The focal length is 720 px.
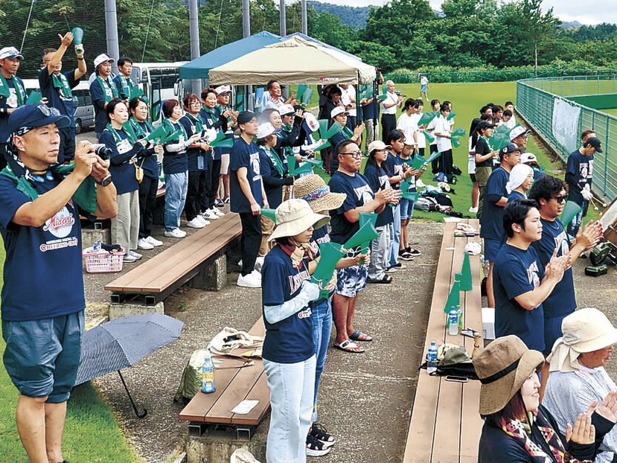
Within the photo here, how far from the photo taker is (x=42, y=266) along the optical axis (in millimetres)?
3882

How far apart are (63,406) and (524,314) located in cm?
296

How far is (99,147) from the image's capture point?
4216mm

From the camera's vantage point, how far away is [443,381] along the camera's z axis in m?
5.61

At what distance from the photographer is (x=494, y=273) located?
4813mm

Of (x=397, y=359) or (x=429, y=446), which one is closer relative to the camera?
(x=429, y=446)

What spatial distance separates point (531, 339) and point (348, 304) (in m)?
2.45

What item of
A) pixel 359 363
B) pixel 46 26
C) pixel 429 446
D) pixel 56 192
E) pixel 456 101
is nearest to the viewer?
pixel 56 192

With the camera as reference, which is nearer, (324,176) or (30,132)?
(30,132)

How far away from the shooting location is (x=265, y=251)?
380 inches

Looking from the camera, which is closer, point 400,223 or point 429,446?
point 429,446

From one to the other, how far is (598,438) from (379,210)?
4.43m

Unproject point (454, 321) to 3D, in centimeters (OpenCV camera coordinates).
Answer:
(137, 85, 672)

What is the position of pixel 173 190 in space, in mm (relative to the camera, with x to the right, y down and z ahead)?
(-1934, -590, 10297)

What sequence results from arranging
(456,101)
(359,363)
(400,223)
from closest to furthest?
(359,363) → (400,223) → (456,101)

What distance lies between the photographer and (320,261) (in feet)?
14.3

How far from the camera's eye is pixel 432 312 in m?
7.33

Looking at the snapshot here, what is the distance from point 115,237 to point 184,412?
4.63 m

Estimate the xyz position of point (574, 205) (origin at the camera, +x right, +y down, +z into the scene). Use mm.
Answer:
(2114, -210, 5656)

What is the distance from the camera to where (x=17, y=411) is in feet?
13.3

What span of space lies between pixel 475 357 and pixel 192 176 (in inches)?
329

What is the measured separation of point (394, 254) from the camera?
9963 mm

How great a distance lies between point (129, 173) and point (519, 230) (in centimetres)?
569
